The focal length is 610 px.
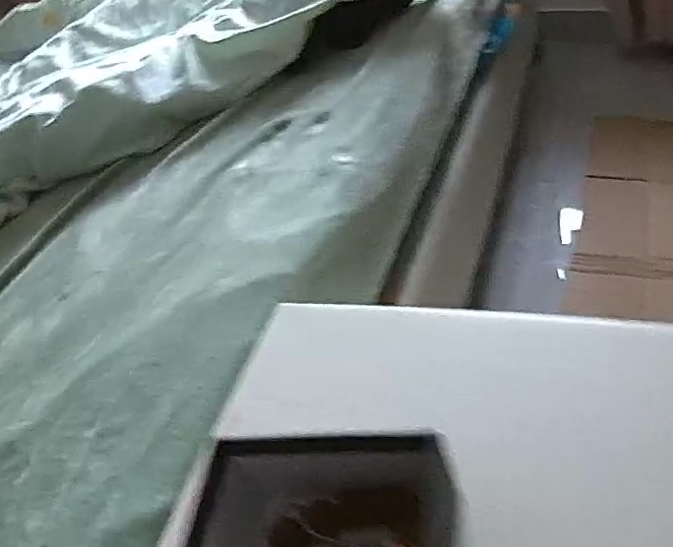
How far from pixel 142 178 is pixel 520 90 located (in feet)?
2.728

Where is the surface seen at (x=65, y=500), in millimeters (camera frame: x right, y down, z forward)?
(-173, 135, 336)

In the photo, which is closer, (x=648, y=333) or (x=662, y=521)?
(x=662, y=521)

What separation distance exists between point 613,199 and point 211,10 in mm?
808

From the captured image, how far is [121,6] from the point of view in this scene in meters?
1.111

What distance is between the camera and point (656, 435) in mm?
242

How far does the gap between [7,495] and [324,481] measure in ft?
0.834

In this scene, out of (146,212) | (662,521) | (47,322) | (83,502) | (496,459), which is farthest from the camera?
(146,212)

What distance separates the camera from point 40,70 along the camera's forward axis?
1044mm

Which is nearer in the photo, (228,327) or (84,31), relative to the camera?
(228,327)

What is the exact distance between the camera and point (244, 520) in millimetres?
251

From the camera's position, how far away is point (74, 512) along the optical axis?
326 mm

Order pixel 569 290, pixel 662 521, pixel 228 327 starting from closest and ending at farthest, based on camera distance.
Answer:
pixel 662 521
pixel 228 327
pixel 569 290

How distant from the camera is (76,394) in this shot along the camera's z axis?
40.6 cm

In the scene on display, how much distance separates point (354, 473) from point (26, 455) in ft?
0.877

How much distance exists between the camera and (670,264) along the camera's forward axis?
0.867 m

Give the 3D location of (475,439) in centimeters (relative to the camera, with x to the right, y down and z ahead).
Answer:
(6.6, 7.7, 27.5)

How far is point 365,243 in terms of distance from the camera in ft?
1.700

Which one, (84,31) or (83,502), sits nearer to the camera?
(83,502)

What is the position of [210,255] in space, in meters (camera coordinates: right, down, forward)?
(-0.098, -0.016, 0.473)

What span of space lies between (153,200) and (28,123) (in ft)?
1.011

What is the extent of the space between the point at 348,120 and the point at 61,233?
33.3 centimetres

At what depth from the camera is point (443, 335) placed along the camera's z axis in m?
0.329
